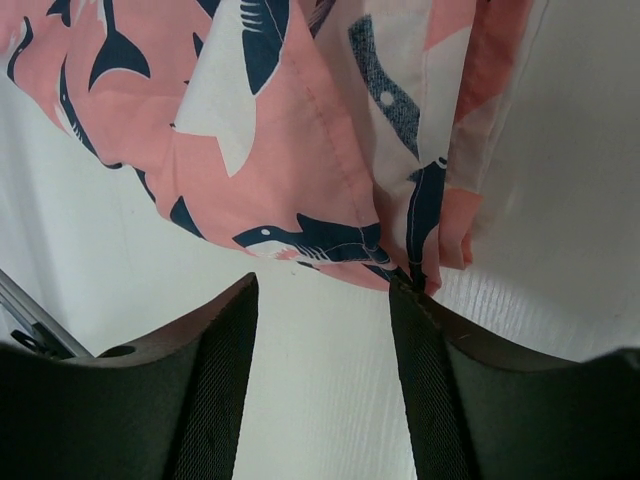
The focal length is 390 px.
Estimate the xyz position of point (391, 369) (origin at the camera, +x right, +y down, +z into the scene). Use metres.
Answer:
(0.039, 0.072, 0.206)

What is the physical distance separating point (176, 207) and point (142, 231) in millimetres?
138

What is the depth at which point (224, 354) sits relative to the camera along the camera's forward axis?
104 mm

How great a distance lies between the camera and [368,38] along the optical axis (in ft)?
0.402

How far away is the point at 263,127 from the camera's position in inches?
6.01

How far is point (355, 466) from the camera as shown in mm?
243

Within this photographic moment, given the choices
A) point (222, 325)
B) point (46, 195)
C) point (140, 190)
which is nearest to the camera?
point (222, 325)

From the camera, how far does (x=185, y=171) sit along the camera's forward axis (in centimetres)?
18.5

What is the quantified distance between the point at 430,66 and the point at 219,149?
0.091 metres

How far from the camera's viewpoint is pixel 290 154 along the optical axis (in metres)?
0.152

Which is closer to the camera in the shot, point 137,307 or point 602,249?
point 602,249

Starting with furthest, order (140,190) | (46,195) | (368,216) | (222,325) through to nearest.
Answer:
(46,195), (140,190), (368,216), (222,325)

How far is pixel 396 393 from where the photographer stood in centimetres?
20.8

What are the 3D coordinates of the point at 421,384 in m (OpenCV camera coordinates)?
(0.028, 0.040, 0.103)

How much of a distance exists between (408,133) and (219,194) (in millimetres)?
90

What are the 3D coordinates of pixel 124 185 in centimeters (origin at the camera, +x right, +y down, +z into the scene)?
(-15.3, -3.5, 32.5)

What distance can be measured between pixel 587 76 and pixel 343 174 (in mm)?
85

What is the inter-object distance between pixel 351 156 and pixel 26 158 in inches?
17.56

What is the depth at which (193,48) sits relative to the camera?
0.188 metres

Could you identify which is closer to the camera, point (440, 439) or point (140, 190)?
point (440, 439)

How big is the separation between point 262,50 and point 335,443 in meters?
0.226

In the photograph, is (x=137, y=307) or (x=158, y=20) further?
(x=137, y=307)

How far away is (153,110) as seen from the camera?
0.664ft
